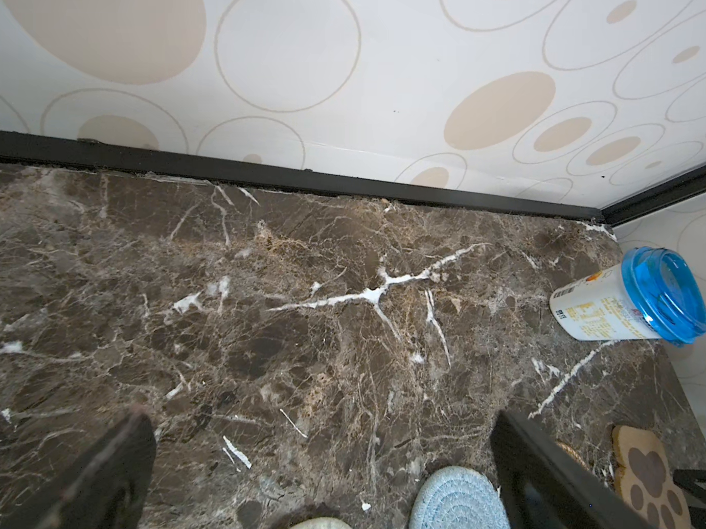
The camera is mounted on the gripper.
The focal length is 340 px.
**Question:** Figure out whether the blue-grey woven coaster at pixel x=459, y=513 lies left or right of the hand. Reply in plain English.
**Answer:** Measured against the claw, the blue-grey woven coaster at pixel x=459, y=513 lies right.

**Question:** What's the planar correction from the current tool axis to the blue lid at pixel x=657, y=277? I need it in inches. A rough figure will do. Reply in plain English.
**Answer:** The alignment correction needed for the blue lid at pixel x=657, y=277 in the tool frame is 13 in right and 4 in down.

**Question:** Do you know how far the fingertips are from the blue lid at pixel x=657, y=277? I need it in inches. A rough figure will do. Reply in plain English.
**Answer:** The Euclidean distance from the gripper fingertips to the blue lid at pixel x=657, y=277 is 16 in.

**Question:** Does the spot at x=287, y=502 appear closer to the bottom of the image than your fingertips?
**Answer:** Yes.

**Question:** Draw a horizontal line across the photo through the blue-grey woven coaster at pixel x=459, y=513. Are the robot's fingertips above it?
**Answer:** Yes.

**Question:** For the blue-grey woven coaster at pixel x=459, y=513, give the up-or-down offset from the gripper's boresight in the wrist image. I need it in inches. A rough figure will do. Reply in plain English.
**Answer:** In gripper coordinates, the vertical delta from the gripper's pointing axis to the blue-grey woven coaster at pixel x=459, y=513 is 9 in down.

